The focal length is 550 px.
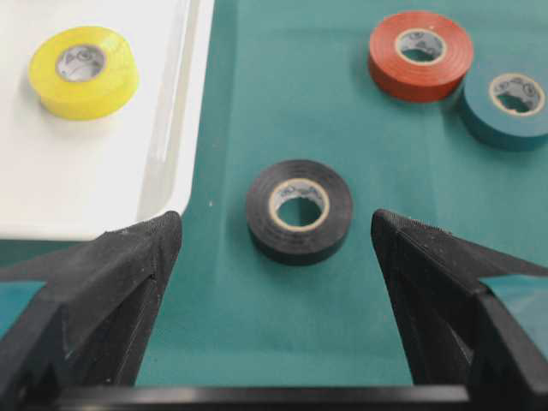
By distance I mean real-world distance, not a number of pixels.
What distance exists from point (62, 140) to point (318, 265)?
0.199 metres

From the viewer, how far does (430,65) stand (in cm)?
38.7

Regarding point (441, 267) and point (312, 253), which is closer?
point (441, 267)

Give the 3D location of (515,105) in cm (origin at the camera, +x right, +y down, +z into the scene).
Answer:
(17.9, -6.8, 39.0)

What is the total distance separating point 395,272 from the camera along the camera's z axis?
144 millimetres

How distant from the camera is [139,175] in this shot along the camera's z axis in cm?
36.8

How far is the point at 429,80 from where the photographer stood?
0.381 m

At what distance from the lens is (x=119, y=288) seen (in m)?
0.115

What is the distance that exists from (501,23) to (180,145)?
0.281 meters

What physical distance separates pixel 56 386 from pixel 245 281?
244 mm

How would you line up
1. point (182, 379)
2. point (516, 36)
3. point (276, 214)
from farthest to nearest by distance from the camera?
point (516, 36)
point (276, 214)
point (182, 379)

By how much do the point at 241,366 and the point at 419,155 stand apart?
0.184 metres

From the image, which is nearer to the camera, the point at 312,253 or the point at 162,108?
the point at 312,253

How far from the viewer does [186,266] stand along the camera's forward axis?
336 millimetres

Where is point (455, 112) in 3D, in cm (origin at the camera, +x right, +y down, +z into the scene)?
(13.6, -6.3, 38.9)

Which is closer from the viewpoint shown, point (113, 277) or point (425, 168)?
point (113, 277)

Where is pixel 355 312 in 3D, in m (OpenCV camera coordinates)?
(0.053, 0.066, 0.320)

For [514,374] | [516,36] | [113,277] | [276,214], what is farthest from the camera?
[516,36]

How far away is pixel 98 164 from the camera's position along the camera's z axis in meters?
0.372

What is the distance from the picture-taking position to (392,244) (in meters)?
0.142

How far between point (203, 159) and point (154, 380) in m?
0.148

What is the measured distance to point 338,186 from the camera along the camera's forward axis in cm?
34.0
